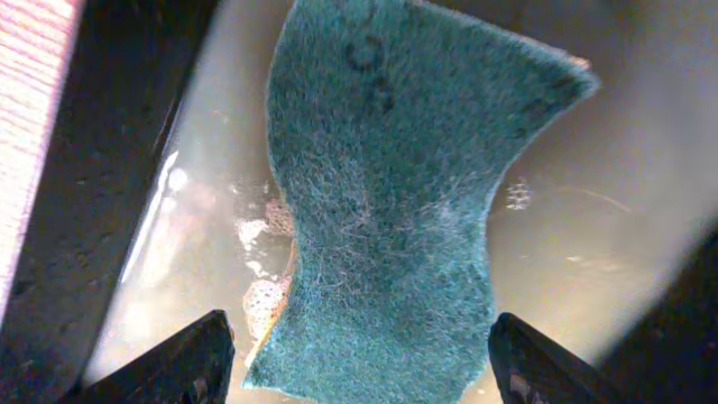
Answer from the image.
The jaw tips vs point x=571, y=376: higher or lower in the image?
In the image, the jaw tips appear higher than point x=571, y=376.
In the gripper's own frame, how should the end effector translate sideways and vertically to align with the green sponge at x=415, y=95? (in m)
Move 0.016 m to the right and 0.054 m up.
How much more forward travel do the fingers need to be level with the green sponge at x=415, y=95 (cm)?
Roughly 3.4 cm ahead of the tips.
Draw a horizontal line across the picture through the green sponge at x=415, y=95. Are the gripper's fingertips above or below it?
The gripper's fingertips appear below the green sponge at x=415, y=95 in the picture.
